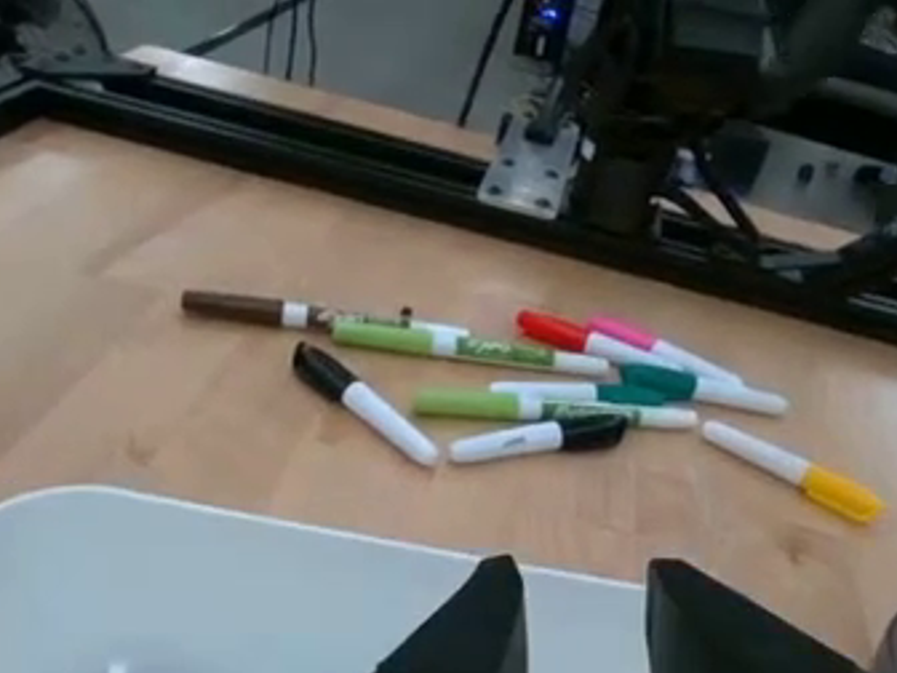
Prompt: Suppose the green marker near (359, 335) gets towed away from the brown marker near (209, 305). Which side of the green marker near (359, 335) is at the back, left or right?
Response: left

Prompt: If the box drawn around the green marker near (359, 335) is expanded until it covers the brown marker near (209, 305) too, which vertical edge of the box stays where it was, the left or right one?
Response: right

